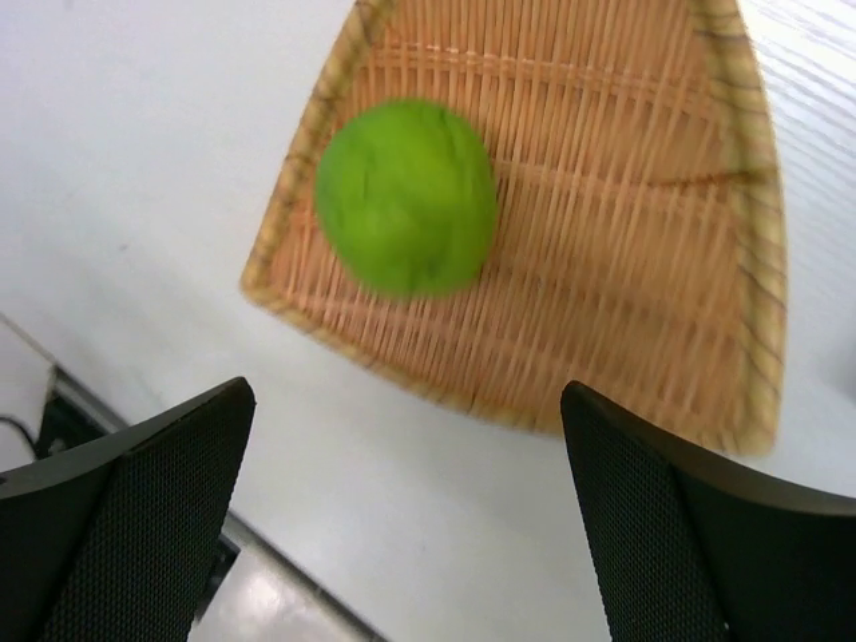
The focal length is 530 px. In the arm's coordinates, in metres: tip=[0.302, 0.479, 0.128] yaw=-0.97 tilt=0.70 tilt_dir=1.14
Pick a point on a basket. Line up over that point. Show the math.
Basket: pixel (756, 268)
Going straight down, the gripper lands at: (503, 306)
Offset right in the image ≈ 0.092 m
Offset up in the image ≈ 0.029 m
Image right, in the arm's axes = (cos(yaw), sin(yaw)) = (cos(-0.97), sin(-0.97)) = (0.565, -0.825)
Image up, in the arm's axes = (-sin(yaw), cos(yaw)) = (0.825, 0.565)
Move = offset right · image right + offset up · image up = 0.092 · (0.565, -0.825) + 0.029 · (0.825, 0.565) = (0.076, -0.060) m
New position = tip + move = (0.302, 0.479) + (0.076, -0.060) = (0.378, 0.419) m
Length of the move = √(0.076² + (-0.060)²) = 0.097 m
Already lined up (within 0.02 m)? 0.097 ≥ 0.02, so no
